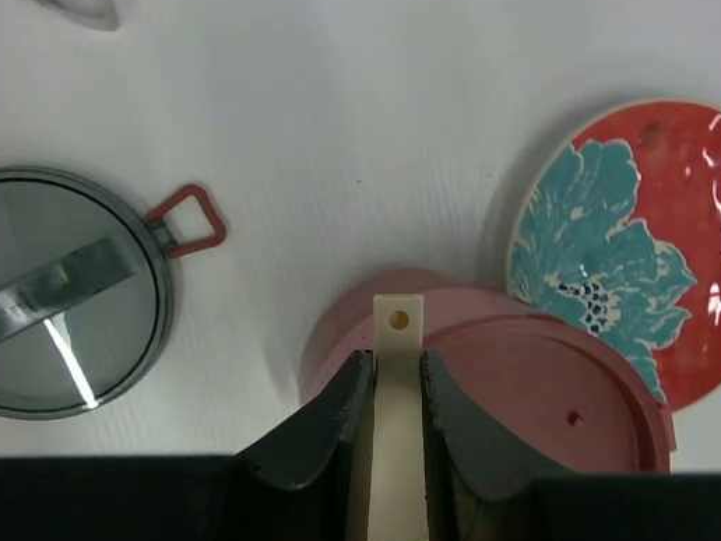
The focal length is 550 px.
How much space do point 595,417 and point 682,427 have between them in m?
0.255

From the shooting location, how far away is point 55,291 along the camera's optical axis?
0.280 m

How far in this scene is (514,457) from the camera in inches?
3.00

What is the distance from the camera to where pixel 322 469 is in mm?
71

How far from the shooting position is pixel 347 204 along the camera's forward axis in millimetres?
342

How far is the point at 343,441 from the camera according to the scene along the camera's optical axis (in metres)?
0.085

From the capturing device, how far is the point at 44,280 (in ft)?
0.911

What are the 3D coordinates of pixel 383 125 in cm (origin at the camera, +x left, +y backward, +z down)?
(-1.5, -33.9, -8.9)

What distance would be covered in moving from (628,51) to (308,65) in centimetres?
21.0

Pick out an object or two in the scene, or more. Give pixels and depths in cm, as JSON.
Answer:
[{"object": "cream spoon", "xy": [398, 418], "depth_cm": 14.7}]

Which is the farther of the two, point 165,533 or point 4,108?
point 4,108

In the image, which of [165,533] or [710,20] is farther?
[710,20]

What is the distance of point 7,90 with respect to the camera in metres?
0.307

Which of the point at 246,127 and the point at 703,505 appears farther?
the point at 246,127

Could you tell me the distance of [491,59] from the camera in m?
0.342

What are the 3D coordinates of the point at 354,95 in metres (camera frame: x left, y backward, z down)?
(0.003, -0.334, -0.105)

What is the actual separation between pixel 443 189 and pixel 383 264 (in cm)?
6.2

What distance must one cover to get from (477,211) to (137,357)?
22.7 cm
